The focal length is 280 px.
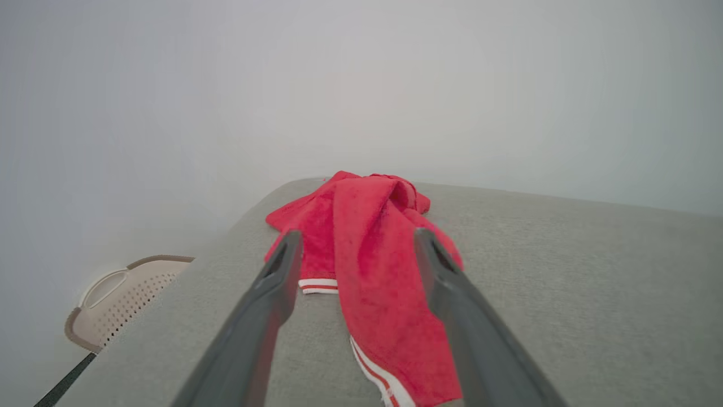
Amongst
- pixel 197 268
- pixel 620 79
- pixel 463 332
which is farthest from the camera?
pixel 620 79

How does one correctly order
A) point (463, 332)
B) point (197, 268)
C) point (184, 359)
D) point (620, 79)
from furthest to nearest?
point (620, 79) > point (197, 268) > point (184, 359) > point (463, 332)

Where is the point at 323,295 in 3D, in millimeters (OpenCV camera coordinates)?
(-34, 94, 262)

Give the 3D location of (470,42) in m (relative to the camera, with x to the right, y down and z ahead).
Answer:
(0.187, -0.259, 0.464)

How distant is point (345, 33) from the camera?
50.1 cm

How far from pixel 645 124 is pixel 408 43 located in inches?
16.95

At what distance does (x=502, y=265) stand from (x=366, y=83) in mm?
406

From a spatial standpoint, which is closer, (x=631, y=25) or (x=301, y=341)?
(x=301, y=341)

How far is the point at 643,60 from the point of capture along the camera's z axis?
416 mm

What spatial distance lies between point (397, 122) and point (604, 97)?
1.156ft

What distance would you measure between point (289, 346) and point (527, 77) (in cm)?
53.2

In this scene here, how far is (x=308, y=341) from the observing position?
8.93 inches

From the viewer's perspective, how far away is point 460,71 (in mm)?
488

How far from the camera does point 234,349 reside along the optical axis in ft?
0.21

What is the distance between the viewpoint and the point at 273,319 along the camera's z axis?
7.6cm

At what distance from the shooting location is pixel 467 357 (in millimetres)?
63

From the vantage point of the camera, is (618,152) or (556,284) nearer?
(556,284)

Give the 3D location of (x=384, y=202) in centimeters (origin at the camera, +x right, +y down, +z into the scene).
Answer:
(2.3, 0.6, 25.2)

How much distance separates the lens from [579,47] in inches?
16.95

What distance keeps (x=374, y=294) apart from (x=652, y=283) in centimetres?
27.2

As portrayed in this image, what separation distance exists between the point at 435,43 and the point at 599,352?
1.557 feet

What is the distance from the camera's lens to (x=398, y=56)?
49.9cm

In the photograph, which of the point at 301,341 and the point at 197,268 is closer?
the point at 301,341
